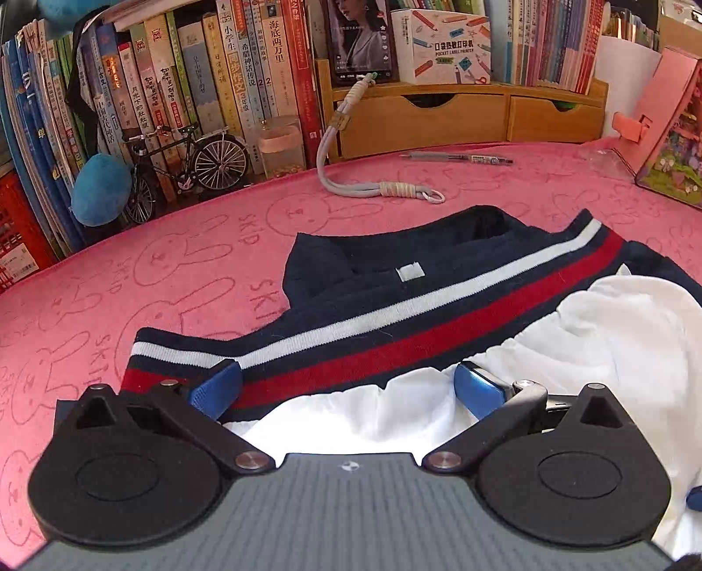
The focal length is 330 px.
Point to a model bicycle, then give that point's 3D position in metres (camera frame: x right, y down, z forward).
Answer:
(189, 158), at (-0.178, -0.140, 0.314)

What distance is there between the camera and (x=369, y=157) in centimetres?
36.1

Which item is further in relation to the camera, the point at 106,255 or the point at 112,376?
the point at 106,255

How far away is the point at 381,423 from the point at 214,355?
0.086 metres

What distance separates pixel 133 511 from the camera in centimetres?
3.6

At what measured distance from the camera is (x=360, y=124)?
0.330 m

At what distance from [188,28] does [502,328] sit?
403mm

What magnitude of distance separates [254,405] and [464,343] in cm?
10.3

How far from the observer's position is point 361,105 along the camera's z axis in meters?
0.317

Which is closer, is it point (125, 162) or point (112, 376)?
point (112, 376)

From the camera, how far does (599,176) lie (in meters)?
0.334

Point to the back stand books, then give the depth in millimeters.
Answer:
(197, 79), 285 millimeters

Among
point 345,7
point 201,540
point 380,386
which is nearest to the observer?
point 201,540

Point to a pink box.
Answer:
(676, 131)

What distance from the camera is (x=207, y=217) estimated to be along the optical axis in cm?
30.4

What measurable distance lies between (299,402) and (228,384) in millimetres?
31

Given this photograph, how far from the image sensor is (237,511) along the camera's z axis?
0.042 m

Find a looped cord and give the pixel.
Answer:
(386, 188)

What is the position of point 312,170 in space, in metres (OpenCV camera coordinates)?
(-0.042, -0.127, 0.350)

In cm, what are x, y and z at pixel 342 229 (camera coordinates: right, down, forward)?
(-0.6, -4.5, 26.8)

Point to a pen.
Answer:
[461,157]

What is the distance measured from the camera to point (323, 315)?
16.0 centimetres
